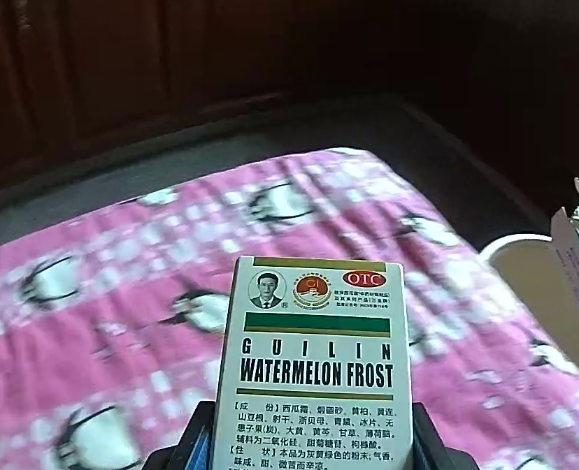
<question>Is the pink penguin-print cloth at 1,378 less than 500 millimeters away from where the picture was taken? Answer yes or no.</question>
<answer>yes</answer>
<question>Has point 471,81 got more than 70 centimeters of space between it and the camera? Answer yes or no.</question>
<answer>yes</answer>
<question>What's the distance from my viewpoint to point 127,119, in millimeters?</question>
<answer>Looks like 1181 millimeters.</answer>
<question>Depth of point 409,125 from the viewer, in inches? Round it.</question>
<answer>Depth: 60 inches.</answer>
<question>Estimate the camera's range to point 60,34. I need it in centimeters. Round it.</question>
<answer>Looks like 91 centimeters.</answer>
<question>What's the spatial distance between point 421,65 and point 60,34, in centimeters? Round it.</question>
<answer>116 centimeters or so.</answer>
